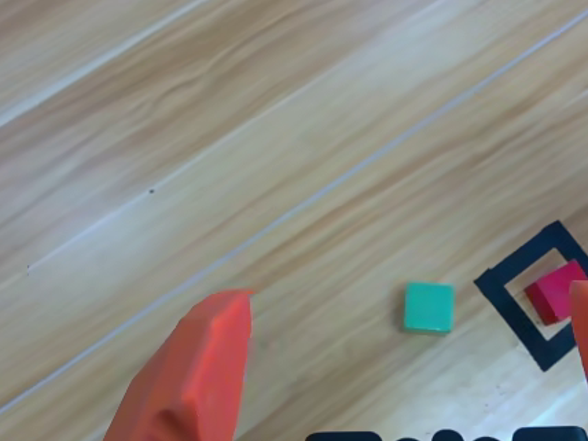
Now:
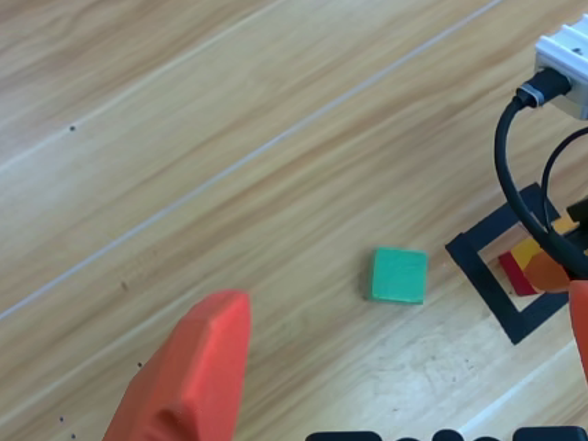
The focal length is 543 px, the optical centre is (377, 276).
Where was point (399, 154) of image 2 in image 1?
[429, 200]
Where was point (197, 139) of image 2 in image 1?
[253, 195]
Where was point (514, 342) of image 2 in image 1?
[543, 369]
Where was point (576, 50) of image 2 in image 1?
moved
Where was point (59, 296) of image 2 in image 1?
[138, 331]
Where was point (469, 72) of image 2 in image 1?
[490, 124]
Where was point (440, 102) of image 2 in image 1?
[465, 152]
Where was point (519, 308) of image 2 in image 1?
[547, 336]
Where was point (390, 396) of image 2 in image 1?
[426, 420]
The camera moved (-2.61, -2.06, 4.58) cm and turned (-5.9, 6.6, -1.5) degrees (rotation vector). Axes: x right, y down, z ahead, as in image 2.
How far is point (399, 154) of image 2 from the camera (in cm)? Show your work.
Same point in image 1: (429, 200)
Lens distortion: small
Corrected for the turn = (429, 200) rotated by (5.9, -6.6, 1.5) degrees = (369, 143)
Shift in x = 369 - 399 = -30 px
Pixels from centre = 369 - 377 = -8 px
Depth = (focal length * move right - pixels from centre * move ahead) / shift = (543 * (-2.61) - (-8) * 4.58) / (-30) = (-1417.23 - (-36.64)) / (-30) = -1380.59 / (-30) = 46.0 cm
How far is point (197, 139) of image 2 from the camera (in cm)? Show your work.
Same point in image 1: (253, 195)
Lens distortion: small
Corrected for the turn = (253, 195) rotated by (5.9, -6.6, 1.5) degrees = (185, 129)
Shift in x = 185 - 197 = -12 px
Pixels from centre = 185 - 377 = -192 px
Depth = (focal length * move right - pixels from centre * move ahead) / shift = (543 * (-2.61) - (-192) * 4.58) / (-12) = (-1417.23 - (-879.36)) / (-12) = -537.87 / (-12) = 44.8 cm
